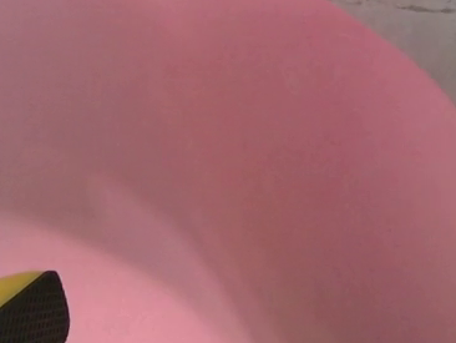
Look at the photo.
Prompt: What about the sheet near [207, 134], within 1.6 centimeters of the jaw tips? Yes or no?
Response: No.

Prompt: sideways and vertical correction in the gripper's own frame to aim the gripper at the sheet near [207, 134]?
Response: 1.6 centimeters to the left; 2.3 centimeters up.

